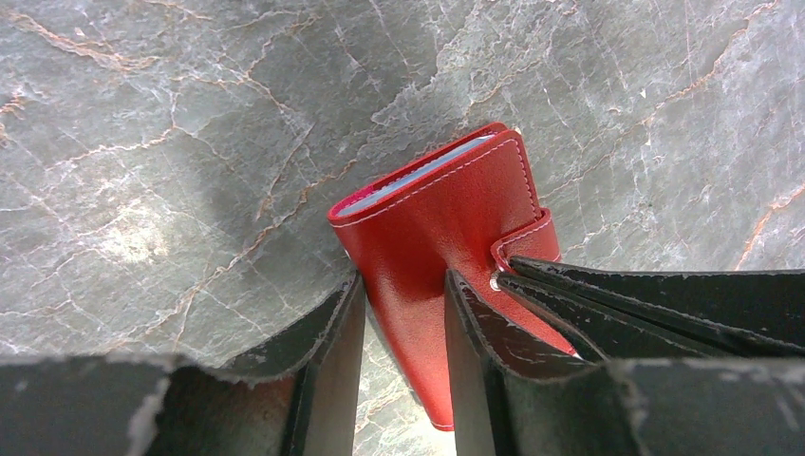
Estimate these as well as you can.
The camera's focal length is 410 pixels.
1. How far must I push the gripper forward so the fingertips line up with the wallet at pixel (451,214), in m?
0.013 meters
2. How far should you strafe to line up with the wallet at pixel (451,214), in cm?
1.6 centimeters to the right
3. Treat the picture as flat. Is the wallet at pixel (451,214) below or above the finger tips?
above
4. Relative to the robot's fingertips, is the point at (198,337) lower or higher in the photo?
lower
